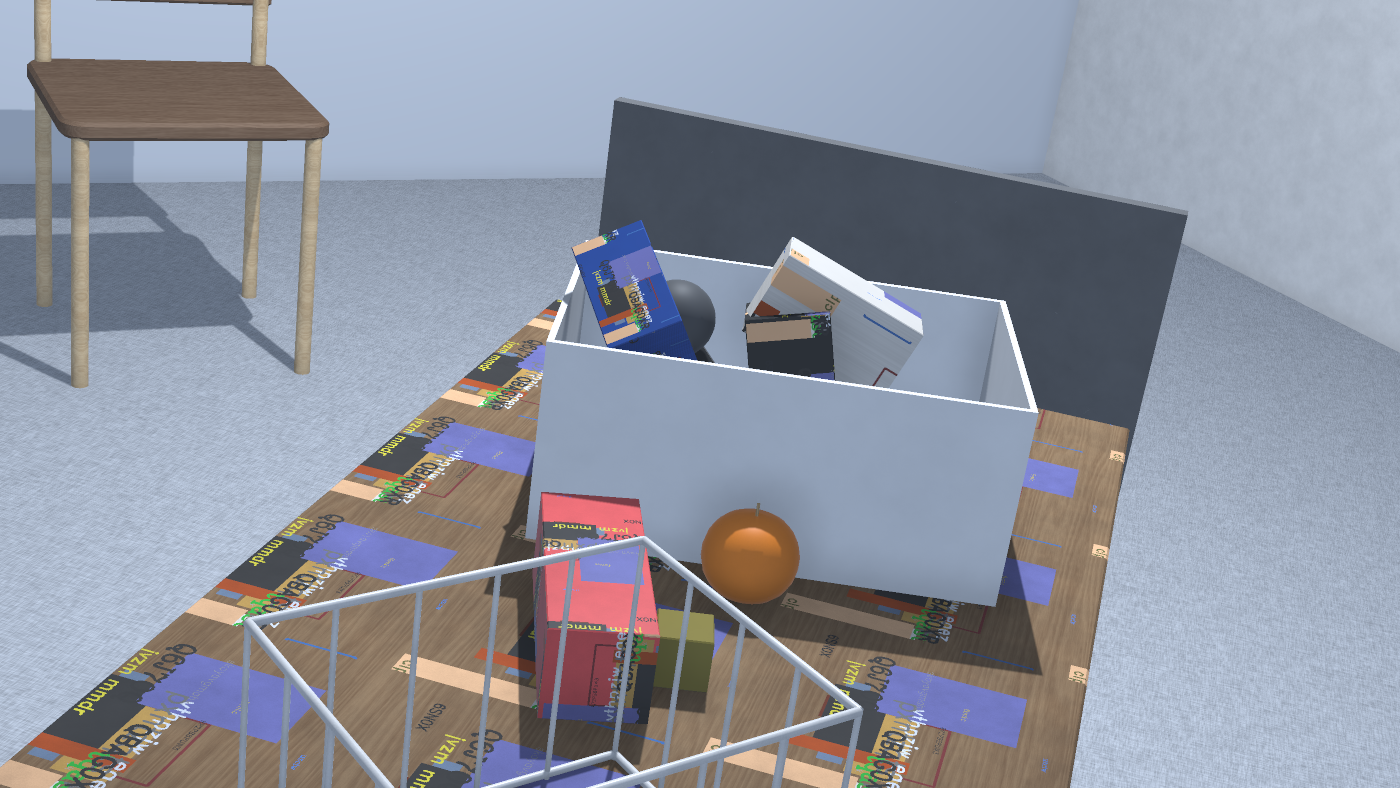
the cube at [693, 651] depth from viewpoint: 1.26 meters
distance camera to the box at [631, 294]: 1.43 meters
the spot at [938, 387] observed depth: 1.65 meters
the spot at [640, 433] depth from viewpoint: 1.41 meters
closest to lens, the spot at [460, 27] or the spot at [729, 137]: the spot at [729, 137]
